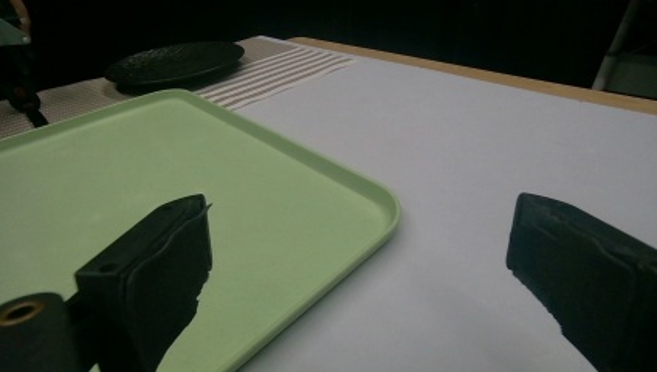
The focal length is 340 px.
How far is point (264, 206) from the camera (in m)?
0.243
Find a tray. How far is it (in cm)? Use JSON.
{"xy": [302, 216], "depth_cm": 23.4}
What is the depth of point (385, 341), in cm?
16.2
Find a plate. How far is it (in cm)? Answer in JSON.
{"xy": [172, 65], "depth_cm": 53.4}
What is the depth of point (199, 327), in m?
0.168
